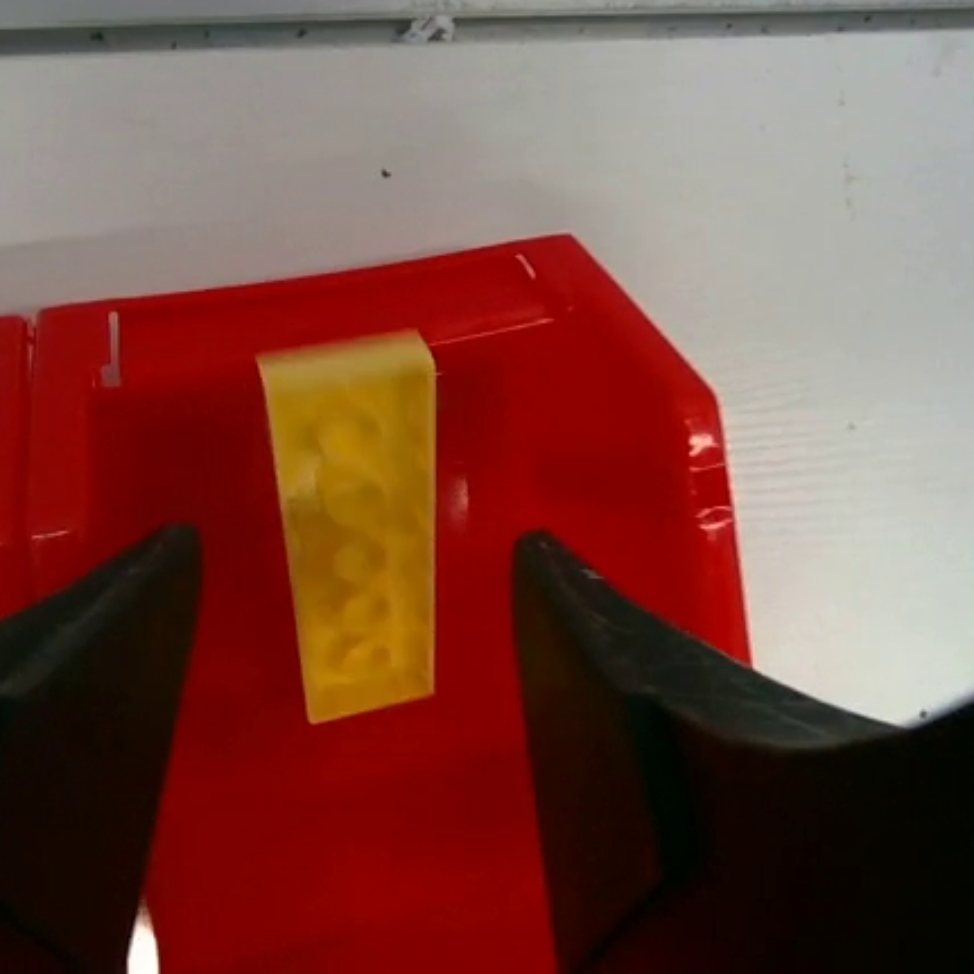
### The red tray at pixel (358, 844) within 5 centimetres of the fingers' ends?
No

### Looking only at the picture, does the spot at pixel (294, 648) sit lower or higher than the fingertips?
Lower

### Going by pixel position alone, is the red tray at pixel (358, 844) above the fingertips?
No

